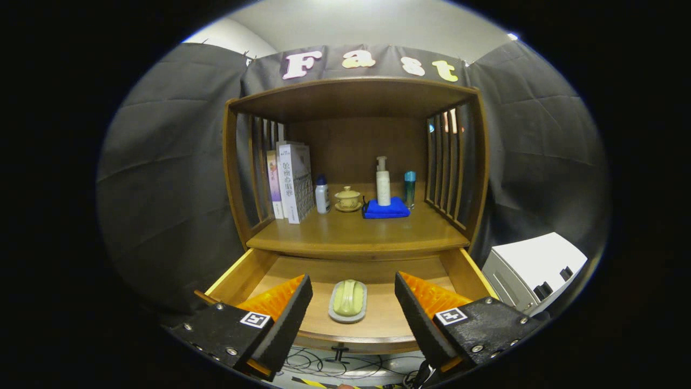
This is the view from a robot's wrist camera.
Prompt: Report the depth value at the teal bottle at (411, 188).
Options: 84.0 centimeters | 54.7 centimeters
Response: 54.7 centimeters

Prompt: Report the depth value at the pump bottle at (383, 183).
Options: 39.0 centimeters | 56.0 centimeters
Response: 56.0 centimeters

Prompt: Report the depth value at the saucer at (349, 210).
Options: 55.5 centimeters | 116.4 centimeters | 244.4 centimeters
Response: 55.5 centimeters

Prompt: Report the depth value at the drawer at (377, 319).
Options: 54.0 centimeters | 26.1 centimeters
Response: 26.1 centimeters

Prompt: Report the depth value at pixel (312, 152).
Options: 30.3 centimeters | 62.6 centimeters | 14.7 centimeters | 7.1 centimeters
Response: 62.6 centimeters

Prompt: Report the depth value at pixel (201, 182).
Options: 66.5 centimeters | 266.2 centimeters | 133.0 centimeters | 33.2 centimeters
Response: 66.5 centimeters

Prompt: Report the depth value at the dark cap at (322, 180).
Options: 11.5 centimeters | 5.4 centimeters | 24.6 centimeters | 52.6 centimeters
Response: 52.6 centimeters

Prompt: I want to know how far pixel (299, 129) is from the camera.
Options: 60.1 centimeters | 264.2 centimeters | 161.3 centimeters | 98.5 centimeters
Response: 60.1 centimeters

